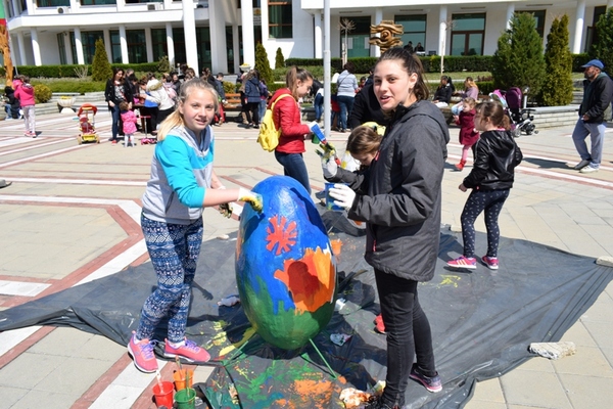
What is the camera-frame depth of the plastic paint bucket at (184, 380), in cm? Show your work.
Edge pixels: (183, 368), (183, 389)
Physical size across the line of sight: about 12.1 cm
Apparent size = 389 - 368 = 21 px
Focal length: about 480 px
Depth = focal length * physical size / apparent size = 480 * 12.1 / 21 = 276.6 cm
